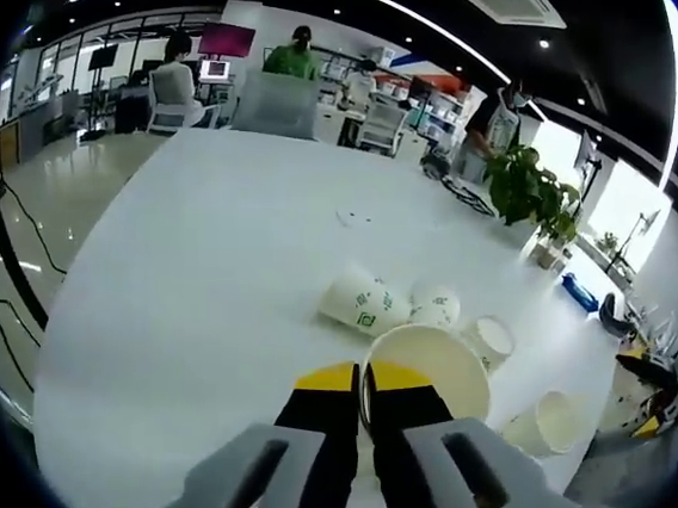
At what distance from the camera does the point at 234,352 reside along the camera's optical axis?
221 millimetres

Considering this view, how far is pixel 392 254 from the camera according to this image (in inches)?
17.06

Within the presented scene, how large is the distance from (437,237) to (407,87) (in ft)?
18.23

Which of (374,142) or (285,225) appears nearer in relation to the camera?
(285,225)

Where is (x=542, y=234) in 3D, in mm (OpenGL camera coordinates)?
(702, 61, -663)

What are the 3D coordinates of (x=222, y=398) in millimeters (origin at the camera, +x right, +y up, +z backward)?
(-106, -129, -180)

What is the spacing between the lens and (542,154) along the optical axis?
3.96 m

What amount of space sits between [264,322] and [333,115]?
2729mm

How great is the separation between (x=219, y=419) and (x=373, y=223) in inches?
17.09

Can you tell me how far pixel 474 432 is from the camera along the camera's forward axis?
4.7cm

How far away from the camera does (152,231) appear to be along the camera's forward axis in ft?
1.00

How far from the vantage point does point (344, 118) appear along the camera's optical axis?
254.3 centimetres

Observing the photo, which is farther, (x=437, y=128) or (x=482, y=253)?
(x=437, y=128)

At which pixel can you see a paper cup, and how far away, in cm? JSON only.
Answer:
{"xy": [430, 370], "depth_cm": 12.1}

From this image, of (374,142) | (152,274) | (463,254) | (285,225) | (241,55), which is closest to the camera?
(152,274)

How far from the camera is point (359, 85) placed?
11.138ft

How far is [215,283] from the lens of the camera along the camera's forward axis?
27.9cm

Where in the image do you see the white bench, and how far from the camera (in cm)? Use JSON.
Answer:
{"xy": [210, 258], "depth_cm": 30.9}

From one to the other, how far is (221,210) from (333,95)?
505.1 centimetres
